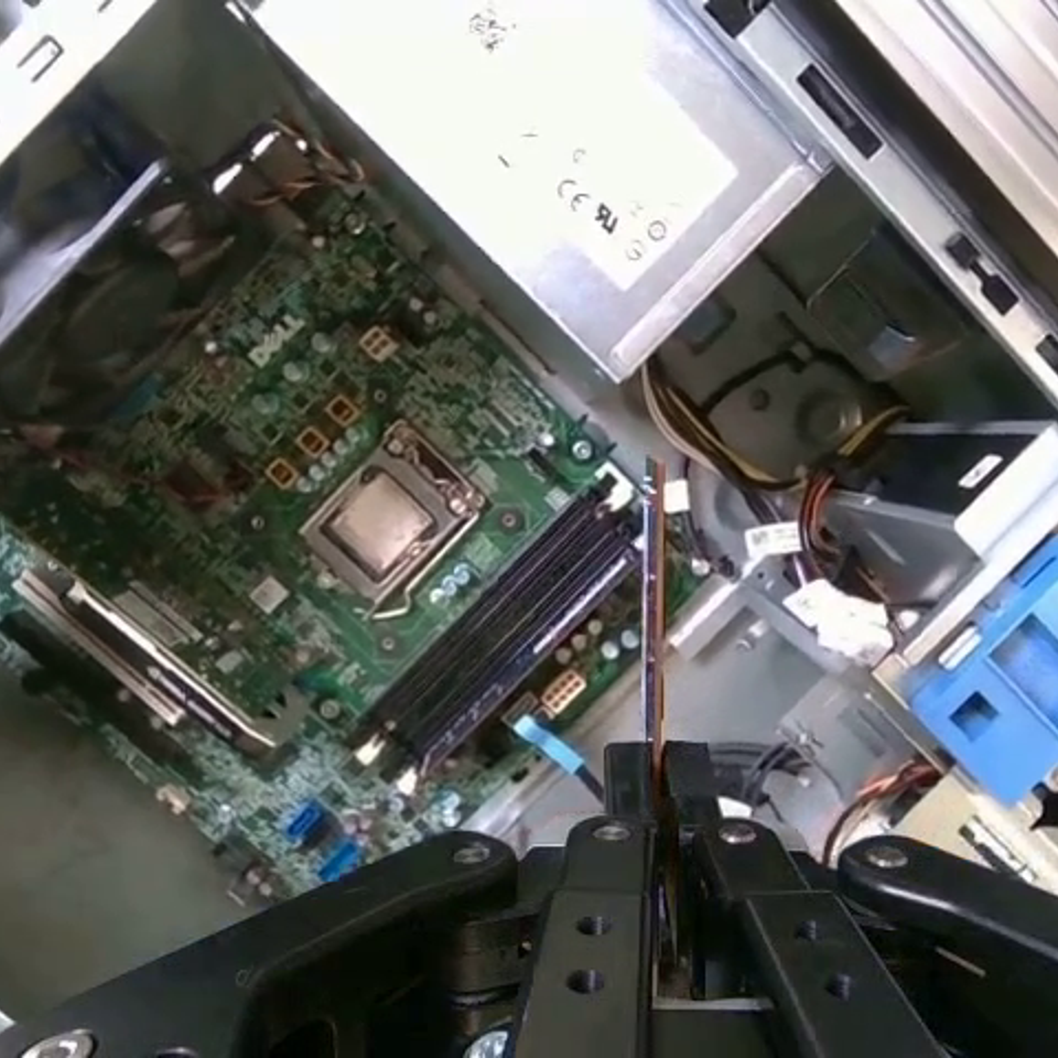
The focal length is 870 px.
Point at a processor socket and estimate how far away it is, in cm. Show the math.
Location: (402, 508)
Endpoints: (336, 574), (446, 460)
Size in the image = √((446 − 336)² + (574 − 460)²) = 158 px
Real size ≈ 6.7 cm
Distance from the camera = focal length × real size ÷ size in the image = 870 × 6.7 ÷ 158 = 36.9 cm
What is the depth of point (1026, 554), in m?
0.239
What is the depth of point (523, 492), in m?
0.375
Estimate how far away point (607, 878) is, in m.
0.105
